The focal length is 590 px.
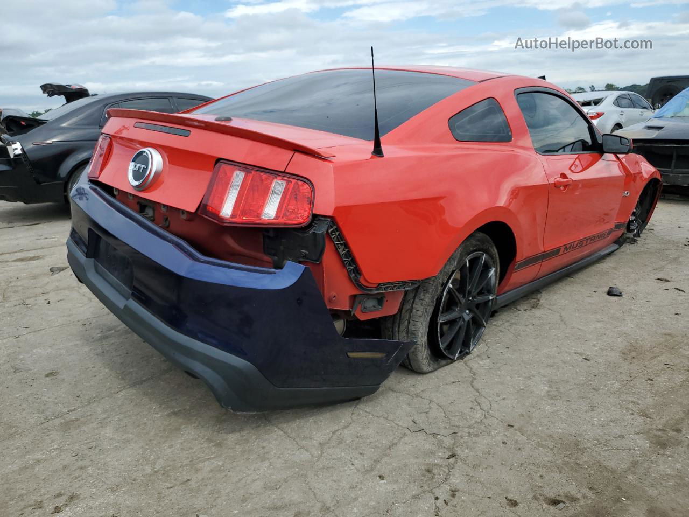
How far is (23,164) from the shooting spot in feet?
21.0

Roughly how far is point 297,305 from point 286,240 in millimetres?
235

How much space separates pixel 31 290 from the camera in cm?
425

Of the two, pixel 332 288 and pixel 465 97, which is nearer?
pixel 332 288

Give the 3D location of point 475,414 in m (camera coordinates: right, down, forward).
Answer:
(0.58, 0.69, 2.60)

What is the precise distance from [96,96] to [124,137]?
5153 millimetres

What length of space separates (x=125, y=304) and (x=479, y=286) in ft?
5.72

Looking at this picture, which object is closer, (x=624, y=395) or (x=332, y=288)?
(x=332, y=288)

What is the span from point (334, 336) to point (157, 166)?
983 mm

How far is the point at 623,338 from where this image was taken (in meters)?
3.47

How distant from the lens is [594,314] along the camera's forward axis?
3.84 m

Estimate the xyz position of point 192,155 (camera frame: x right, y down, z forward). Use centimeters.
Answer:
(-59, -40, 228)

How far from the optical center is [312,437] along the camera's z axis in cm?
241

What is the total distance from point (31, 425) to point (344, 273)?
1496 millimetres

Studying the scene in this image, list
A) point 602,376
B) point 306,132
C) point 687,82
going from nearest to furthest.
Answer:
point 306,132
point 602,376
point 687,82

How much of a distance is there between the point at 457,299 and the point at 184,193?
1.43 meters

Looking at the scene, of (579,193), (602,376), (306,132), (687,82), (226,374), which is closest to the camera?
(226,374)

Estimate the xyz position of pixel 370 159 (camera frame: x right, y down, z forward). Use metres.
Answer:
(0.10, -0.39, 2.31)

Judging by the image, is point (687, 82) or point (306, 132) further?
point (687, 82)

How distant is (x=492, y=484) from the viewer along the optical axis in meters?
2.13

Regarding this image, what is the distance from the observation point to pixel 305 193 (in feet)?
6.83

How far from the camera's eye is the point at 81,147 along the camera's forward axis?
21.9 feet

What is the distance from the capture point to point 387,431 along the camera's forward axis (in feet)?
8.04
